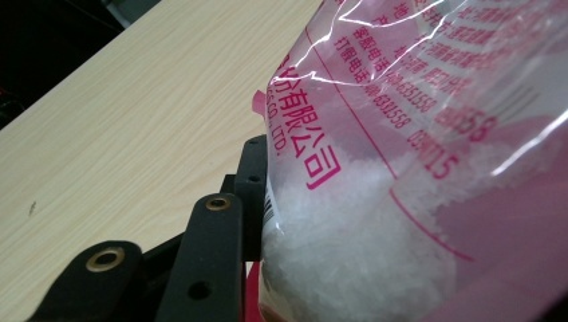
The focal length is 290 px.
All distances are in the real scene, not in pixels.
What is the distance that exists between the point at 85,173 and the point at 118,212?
77 mm

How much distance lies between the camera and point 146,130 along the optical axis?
0.889 feet

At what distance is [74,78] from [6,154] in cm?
12.7

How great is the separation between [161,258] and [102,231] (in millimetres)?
193

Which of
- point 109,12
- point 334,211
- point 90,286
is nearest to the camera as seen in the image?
point 90,286

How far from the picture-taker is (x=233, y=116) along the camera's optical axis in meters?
0.238

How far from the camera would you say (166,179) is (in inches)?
8.97

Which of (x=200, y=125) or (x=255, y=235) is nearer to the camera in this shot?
(x=255, y=235)

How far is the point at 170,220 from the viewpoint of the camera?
0.204 meters

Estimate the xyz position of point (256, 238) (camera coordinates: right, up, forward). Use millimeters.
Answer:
(-8, -22, 85)

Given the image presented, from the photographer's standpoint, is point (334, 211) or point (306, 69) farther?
point (306, 69)

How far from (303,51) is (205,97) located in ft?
0.537

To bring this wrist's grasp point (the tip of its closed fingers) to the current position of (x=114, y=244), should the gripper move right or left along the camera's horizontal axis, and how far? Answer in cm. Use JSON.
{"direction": "left", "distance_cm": 4.7}

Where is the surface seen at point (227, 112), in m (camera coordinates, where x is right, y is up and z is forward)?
(-0.047, 0.041, 0.244)

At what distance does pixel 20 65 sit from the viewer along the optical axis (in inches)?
53.13

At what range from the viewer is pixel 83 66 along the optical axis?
16.24 inches

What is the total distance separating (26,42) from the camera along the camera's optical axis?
1.293 meters

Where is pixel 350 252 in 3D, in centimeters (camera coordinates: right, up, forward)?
(1.5, -2.0, 6.4)

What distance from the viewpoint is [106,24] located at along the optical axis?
138.5cm

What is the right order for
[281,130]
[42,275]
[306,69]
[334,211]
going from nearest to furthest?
[334,211] < [281,130] < [306,69] < [42,275]

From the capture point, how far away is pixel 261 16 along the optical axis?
0.999 ft

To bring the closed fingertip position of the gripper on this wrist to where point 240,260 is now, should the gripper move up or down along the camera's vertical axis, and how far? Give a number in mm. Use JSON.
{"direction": "down", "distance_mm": 19}

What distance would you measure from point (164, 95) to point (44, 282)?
18.4 centimetres

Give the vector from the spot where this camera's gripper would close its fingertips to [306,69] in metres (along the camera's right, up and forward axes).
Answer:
(-0.001, 0.039, 0.006)

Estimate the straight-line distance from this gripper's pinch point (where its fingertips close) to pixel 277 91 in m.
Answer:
0.032

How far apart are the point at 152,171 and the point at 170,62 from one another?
14.7cm

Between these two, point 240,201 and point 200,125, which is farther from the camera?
point 200,125
